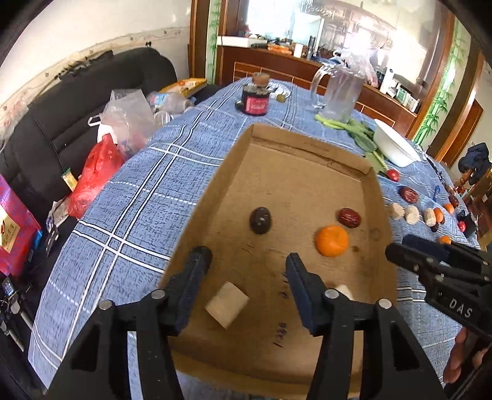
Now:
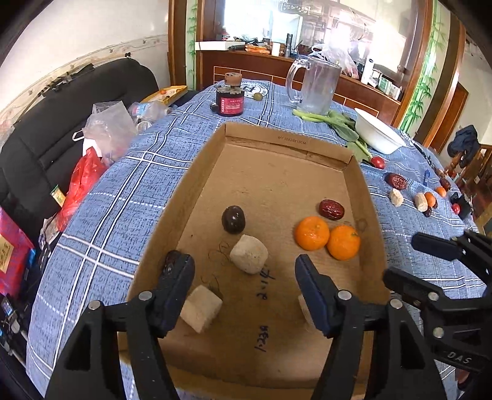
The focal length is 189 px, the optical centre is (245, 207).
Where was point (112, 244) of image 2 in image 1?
[135, 236]
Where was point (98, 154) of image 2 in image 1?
[114, 141]
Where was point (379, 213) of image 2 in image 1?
[391, 225]
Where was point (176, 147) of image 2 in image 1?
[201, 142]
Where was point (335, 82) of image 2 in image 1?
[358, 91]
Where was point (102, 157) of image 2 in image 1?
[118, 144]
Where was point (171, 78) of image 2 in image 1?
[190, 70]
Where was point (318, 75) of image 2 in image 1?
[342, 83]
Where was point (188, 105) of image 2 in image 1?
[212, 100]
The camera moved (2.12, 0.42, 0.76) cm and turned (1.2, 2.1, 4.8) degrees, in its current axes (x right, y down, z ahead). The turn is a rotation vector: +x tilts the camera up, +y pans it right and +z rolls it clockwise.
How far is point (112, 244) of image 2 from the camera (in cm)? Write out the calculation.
Same point in image 1: (135, 236)
Lens distortion: too large to triangulate
Depth: about 16.0 cm
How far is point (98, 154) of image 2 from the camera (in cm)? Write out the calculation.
Same point in image 1: (114, 141)
Lens distortion: too large to triangulate
Depth: about 50.6 cm
